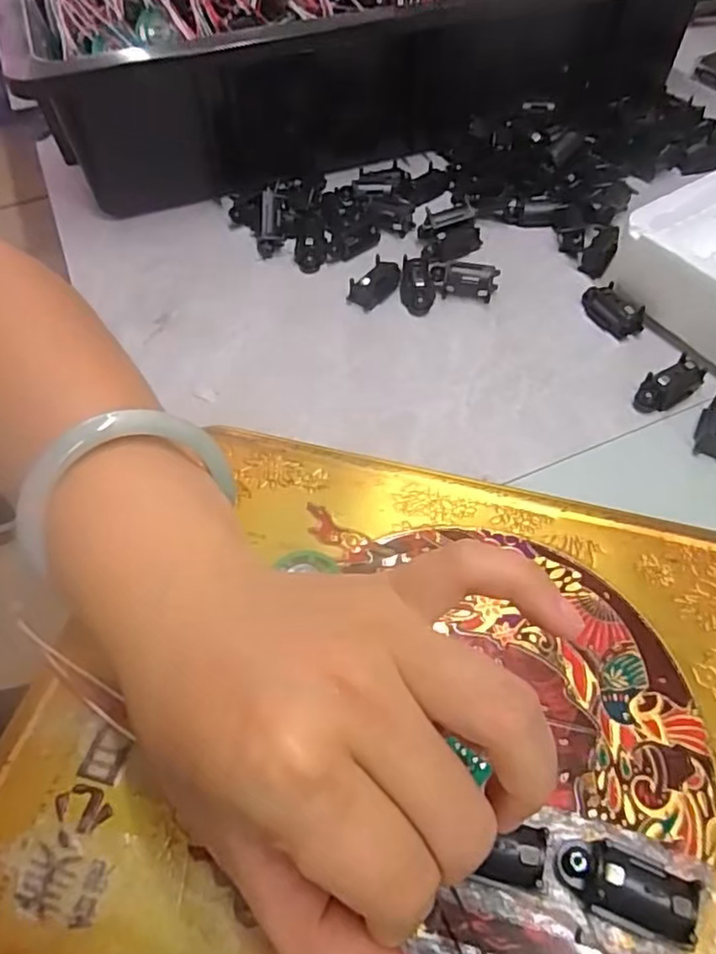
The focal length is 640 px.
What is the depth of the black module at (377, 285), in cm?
34.6
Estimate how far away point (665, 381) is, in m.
0.294
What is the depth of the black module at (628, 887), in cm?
17.0
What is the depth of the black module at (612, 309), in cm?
33.3
